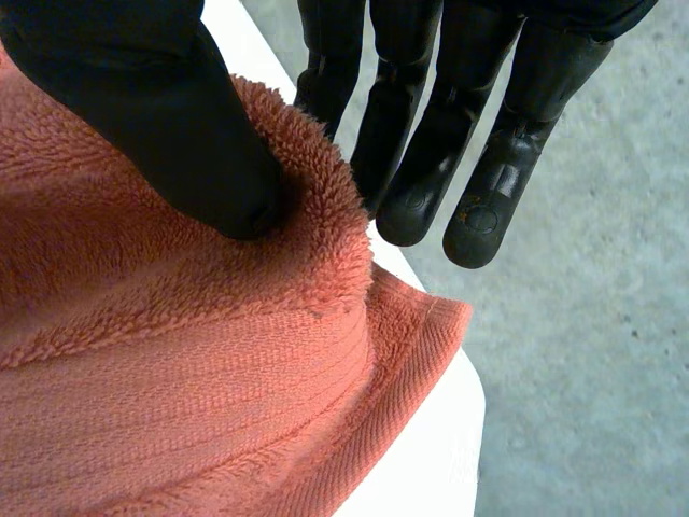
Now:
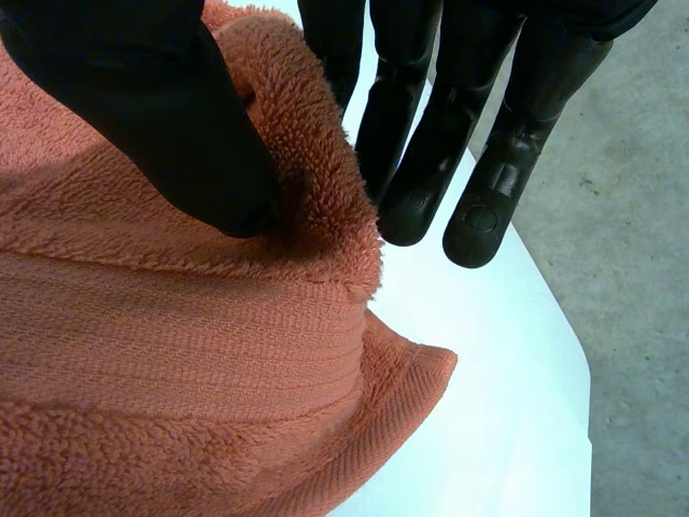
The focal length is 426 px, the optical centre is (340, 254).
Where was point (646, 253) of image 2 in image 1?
[526, 285]
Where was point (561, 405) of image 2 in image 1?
[446, 444]
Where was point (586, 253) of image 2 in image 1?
[474, 286]
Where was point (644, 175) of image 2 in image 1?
[518, 212]
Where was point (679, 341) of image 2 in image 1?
[560, 366]
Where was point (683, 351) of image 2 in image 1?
[564, 375]
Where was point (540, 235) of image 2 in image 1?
[433, 269]
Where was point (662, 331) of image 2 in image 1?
[546, 357]
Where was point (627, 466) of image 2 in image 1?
[526, 486]
